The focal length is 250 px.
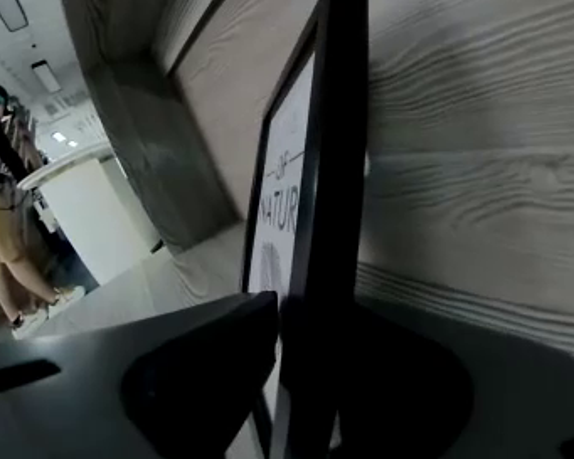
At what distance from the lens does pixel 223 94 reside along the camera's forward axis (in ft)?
0.86

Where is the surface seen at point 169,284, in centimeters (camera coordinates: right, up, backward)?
(-16.6, -8.3, -35.1)

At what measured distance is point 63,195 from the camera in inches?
34.54

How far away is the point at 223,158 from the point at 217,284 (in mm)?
183

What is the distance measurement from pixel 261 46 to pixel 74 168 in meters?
1.12

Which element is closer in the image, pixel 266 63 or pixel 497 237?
pixel 497 237

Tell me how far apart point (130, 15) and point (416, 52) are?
0.31m

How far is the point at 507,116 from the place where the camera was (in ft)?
0.28

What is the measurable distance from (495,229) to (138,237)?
138.8 centimetres

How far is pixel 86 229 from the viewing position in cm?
101.9

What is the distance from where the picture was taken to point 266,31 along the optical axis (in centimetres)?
15.8

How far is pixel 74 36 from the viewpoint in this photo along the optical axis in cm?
18.1

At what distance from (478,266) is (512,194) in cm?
5.8

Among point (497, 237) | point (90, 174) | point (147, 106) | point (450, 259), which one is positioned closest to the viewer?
point (497, 237)

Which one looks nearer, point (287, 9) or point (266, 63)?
point (287, 9)

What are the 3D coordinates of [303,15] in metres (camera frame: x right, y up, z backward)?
(0.011, 0.137, -0.128)

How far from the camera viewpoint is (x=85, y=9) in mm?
148

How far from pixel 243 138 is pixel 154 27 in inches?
8.35

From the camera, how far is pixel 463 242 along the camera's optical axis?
0.14 metres

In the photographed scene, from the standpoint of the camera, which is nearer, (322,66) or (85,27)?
(322,66)

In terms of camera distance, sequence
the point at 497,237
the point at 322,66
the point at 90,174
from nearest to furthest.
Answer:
1. the point at 322,66
2. the point at 497,237
3. the point at 90,174

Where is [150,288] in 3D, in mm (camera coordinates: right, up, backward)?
(-199, -93, -358)

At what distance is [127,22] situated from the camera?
0.21 meters
